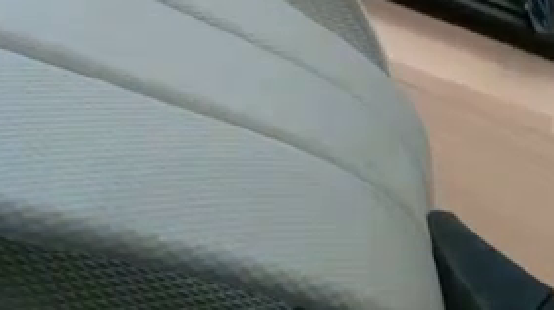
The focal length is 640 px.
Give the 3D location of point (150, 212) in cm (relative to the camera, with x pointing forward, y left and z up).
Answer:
(6.3, 1.2, -0.6)

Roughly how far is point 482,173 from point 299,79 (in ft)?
0.36

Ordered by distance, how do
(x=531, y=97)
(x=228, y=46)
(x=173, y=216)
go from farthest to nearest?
(x=531, y=97) → (x=228, y=46) → (x=173, y=216)

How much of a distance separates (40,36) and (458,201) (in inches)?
5.08

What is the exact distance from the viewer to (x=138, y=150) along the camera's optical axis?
2.67 inches

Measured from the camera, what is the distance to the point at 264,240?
0.07m

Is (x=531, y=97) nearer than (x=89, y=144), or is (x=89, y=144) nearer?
(x=89, y=144)

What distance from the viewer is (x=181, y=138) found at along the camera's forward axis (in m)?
0.07

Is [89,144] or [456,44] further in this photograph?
[456,44]

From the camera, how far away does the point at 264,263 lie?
0.06 metres

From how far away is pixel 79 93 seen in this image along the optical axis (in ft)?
0.23

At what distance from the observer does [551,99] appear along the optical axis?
1.325 feet

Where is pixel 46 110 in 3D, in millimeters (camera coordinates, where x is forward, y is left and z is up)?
(67, 23, 4)

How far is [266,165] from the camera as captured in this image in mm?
73

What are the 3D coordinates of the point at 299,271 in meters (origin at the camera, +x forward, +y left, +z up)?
(0.065, -0.003, -0.012)

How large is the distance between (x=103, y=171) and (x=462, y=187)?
0.433ft

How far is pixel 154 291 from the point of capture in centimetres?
11.2

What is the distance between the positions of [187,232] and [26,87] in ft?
0.07

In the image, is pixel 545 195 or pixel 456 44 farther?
pixel 456 44

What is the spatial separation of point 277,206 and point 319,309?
0.039ft

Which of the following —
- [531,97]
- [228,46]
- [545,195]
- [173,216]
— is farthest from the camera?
[531,97]

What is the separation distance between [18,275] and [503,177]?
13.0 cm

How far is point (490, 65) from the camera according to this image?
0.41 m
